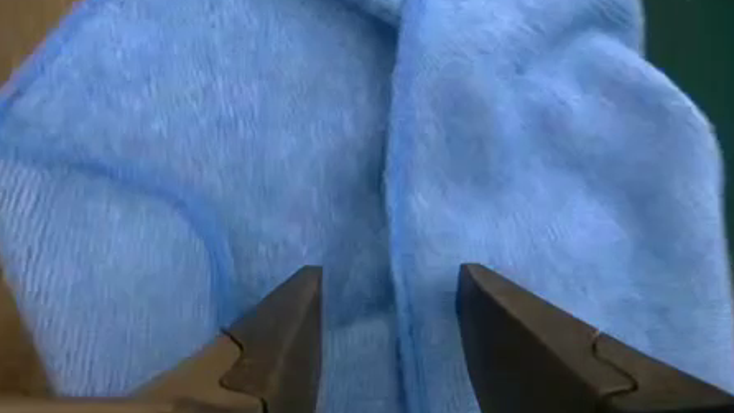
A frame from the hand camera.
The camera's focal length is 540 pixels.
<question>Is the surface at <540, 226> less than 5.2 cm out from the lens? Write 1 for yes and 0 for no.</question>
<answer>0</answer>
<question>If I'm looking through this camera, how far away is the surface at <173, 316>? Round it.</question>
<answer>10 cm.</answer>
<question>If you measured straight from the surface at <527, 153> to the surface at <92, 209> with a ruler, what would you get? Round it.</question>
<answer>9 cm.</answer>
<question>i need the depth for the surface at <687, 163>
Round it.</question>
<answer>12 cm.</answer>
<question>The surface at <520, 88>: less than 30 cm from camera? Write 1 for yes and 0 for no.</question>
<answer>1</answer>
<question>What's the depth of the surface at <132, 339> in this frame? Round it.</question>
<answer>10 cm.</answer>
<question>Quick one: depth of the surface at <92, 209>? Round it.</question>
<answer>10 cm.</answer>
